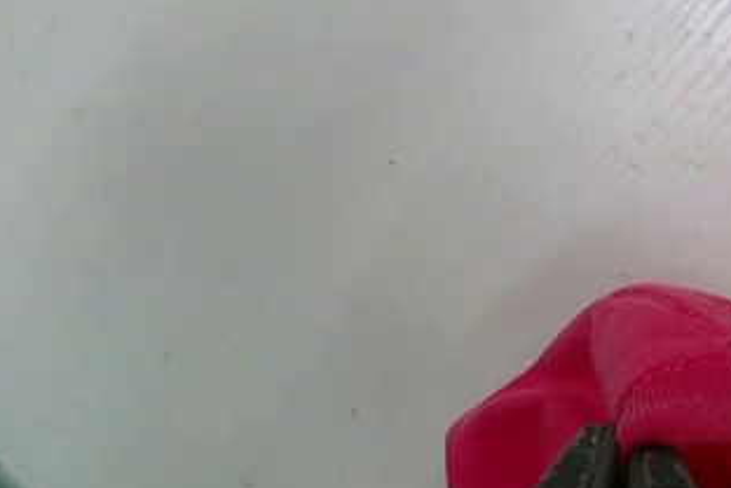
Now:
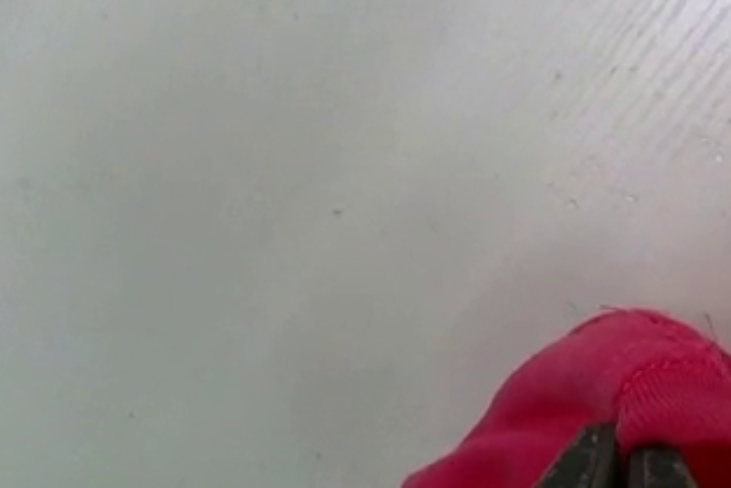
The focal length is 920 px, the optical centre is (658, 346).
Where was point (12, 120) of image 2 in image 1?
[73, 47]
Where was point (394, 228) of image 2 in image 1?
[449, 183]
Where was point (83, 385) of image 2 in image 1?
[121, 321]
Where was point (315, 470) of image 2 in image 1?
[348, 425]
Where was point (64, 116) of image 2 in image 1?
[125, 46]
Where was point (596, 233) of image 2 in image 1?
[655, 201]
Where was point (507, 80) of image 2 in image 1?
[577, 38]
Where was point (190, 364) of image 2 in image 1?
[231, 308]
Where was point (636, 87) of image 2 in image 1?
[709, 54]
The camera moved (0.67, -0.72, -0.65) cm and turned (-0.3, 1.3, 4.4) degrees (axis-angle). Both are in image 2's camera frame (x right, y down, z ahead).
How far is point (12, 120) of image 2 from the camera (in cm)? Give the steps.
Same point in image 1: (73, 47)
Lens distortion: too large to triangulate
Depth by eye ≈ 23.4 cm
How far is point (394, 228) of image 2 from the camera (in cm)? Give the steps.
Same point in image 1: (449, 183)
Lens distortion: small
Corrected for the turn = (449, 183) rotated by (0.3, -1.3, -4.4) degrees = (415, 195)
Disparity in y = 195 − 228 = -33 px
Pixels from centre = 195 − 346 = -151 px
Depth = (focal length × move down − pixels from centre × move ahead) ÷ disparity = (920 × (-0.72) − (-151) × (-0.65)) ÷ (-33) = (-662.4 − 98.15) ÷ (-33) = -760.55 ÷ (-33) = 23.0 cm
